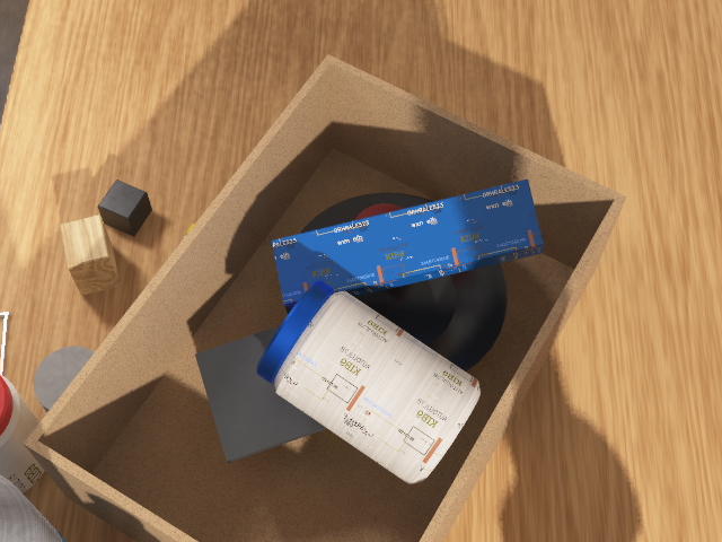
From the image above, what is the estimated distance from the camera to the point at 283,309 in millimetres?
875

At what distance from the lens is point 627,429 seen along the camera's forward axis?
0.832 m

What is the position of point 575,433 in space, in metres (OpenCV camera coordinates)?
(0.167, 0.126, 0.830)

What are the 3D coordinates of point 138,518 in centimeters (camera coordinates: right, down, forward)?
(-14.3, 15.9, 68.2)

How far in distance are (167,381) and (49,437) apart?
14.6 cm

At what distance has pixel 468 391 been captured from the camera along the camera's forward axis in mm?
703

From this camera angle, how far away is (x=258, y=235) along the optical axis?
888mm

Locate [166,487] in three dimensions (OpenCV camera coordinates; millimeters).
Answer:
(-147, 163, 803)

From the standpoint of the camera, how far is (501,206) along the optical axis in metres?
0.755

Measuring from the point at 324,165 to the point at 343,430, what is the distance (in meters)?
0.308

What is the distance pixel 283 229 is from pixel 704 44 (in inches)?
17.48

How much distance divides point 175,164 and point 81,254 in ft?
0.468

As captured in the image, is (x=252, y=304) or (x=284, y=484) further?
(x=252, y=304)

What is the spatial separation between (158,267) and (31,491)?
0.685 feet

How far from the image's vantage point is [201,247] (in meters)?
0.790

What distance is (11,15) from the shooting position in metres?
2.088

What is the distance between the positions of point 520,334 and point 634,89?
0.919ft

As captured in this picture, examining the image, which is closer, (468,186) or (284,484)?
(284,484)

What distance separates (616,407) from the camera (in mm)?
841

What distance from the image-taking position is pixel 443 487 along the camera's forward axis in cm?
80.6
